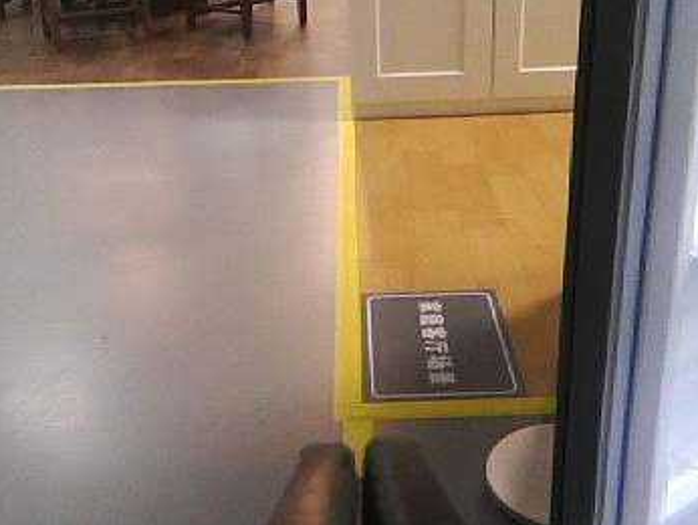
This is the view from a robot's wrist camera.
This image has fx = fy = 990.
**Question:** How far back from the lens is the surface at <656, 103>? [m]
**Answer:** roughly 0.71 meters

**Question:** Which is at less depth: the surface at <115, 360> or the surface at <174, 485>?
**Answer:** the surface at <174, 485>

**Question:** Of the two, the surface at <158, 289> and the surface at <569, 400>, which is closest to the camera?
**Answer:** the surface at <569, 400>

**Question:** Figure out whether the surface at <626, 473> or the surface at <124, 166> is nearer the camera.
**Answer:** the surface at <626, 473>

